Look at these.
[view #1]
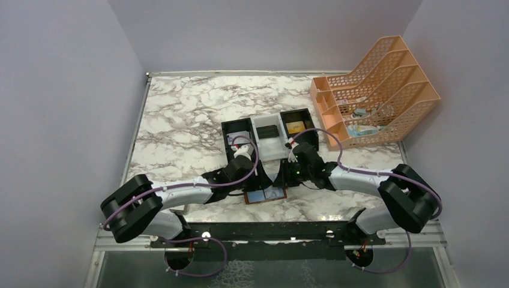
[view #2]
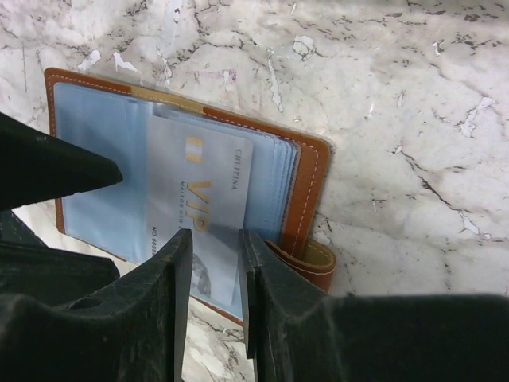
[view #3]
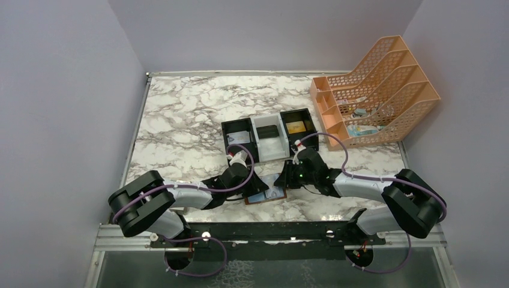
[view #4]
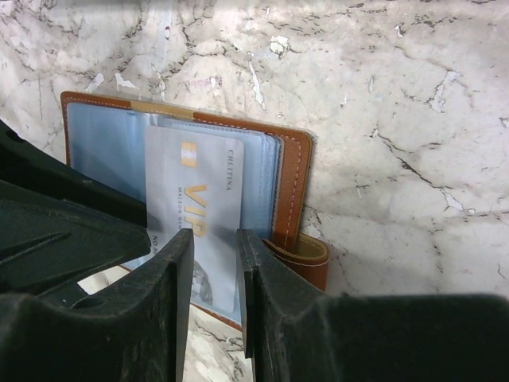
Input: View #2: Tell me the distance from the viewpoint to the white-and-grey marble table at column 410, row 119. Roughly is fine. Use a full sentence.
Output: The depth at the white-and-grey marble table at column 410, row 119 is 11 cm.
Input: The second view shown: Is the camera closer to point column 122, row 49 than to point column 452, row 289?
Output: No
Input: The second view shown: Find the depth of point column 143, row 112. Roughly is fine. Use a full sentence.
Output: From the look of it, point column 143, row 112 is 16 cm from the camera.
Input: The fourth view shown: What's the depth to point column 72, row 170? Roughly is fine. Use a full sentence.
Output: From the look of it, point column 72, row 170 is 17 cm from the camera.
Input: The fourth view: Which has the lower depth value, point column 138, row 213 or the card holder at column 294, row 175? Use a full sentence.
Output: In the depth comparison of point column 138, row 213 and the card holder at column 294, row 175, the closer one is the card holder at column 294, row 175.
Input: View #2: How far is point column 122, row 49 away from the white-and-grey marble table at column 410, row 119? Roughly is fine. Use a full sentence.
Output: The Euclidean distance from point column 122, row 49 to the white-and-grey marble table at column 410, row 119 measures 14 cm.
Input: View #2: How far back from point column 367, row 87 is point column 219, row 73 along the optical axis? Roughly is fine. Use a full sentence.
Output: Behind point column 367, row 87, at a greater camera distance, sits point column 219, row 73, by 3 cm.
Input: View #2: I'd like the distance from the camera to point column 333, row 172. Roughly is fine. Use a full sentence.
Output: Relative to the camera, point column 333, row 172 sits at a depth of 13 cm.
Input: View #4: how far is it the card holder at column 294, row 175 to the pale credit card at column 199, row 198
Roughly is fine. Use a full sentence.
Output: Going straight from the card holder at column 294, row 175 to the pale credit card at column 199, row 198 covers 5 cm.
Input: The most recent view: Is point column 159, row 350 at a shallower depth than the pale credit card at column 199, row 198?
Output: Yes
